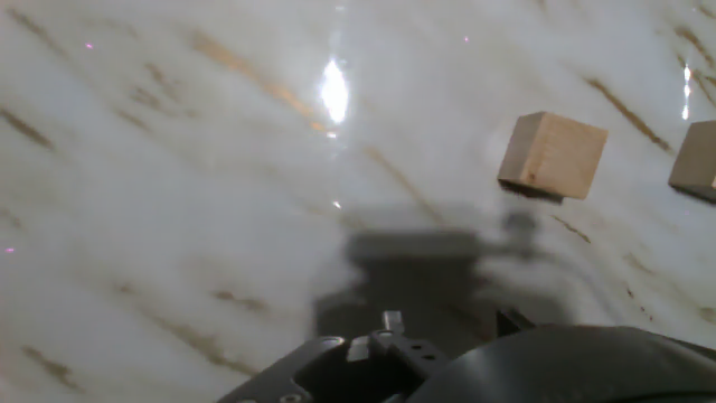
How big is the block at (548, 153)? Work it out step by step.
Physical size ≈ 6.1 cm
Edges: (511, 142), (595, 168)
Size in pixels = √((595 − 511)² + (168 − 142)²) = 88 px
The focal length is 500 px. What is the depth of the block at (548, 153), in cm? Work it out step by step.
Distance = focal length × physical size / size in pixels = 500 × 6.1 / 88 = 34.7 cm
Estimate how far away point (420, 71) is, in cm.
38.2
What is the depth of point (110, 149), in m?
0.38
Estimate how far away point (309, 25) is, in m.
0.38
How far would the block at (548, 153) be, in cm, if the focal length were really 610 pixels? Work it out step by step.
Distance = focal length × physical size / size in pixels = 610 × 6.1 / 88 = 42.3 cm
